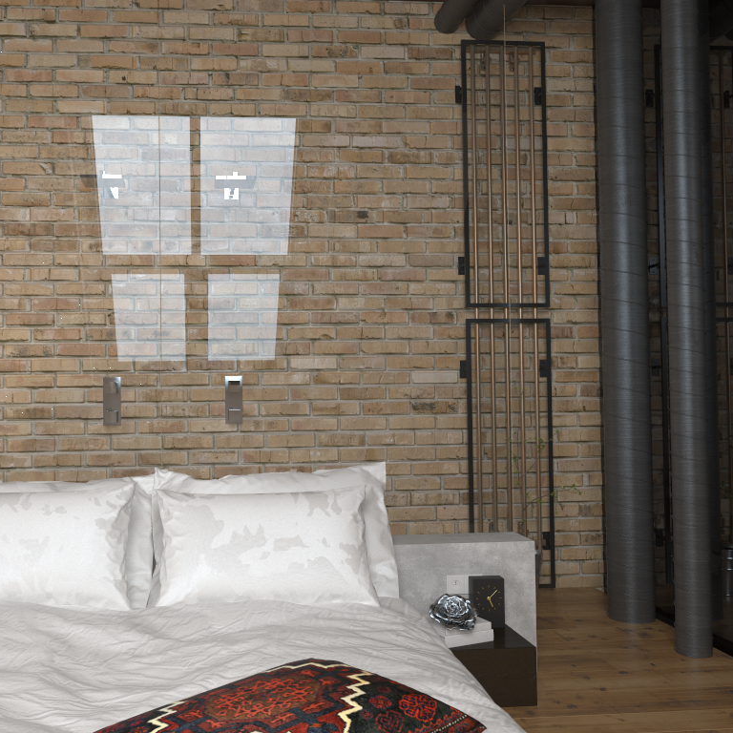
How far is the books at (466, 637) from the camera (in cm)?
299.0
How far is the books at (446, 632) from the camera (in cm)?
299.1
